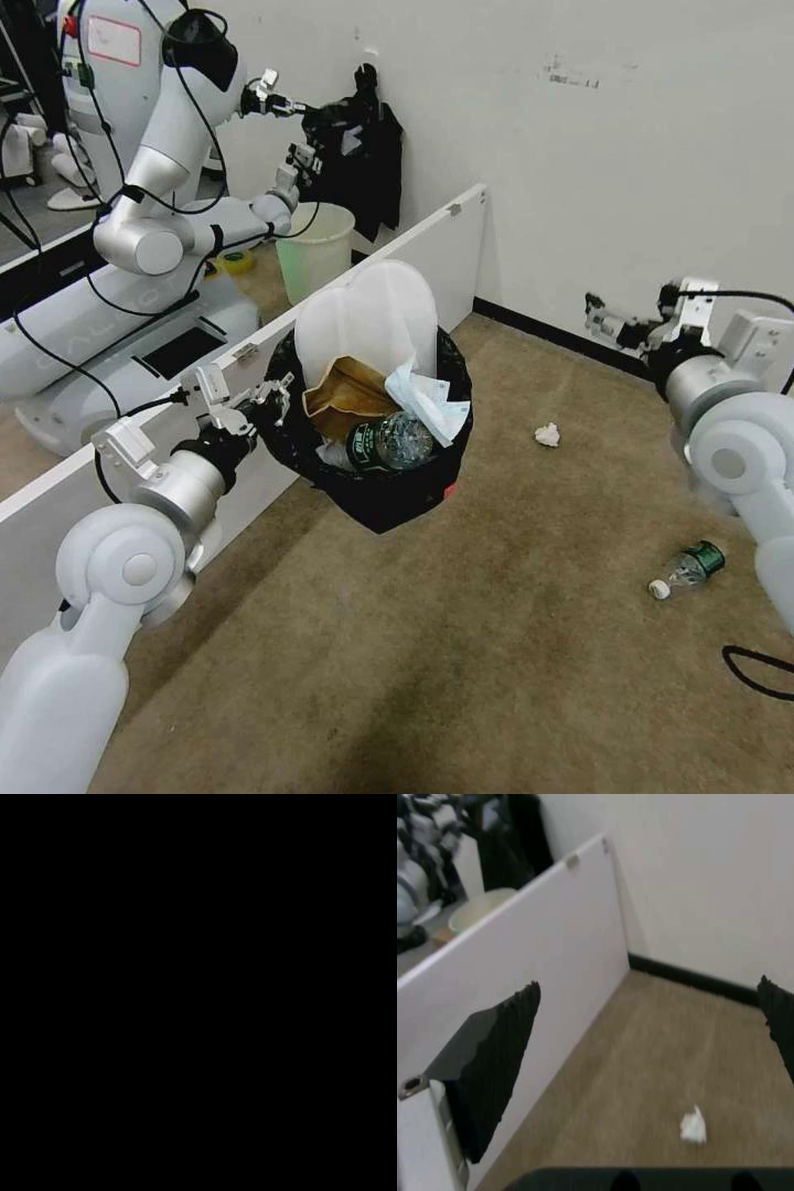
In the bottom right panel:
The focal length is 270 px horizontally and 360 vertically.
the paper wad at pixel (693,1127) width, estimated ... 0.060 metres
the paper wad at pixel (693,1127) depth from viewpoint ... 0.615 metres
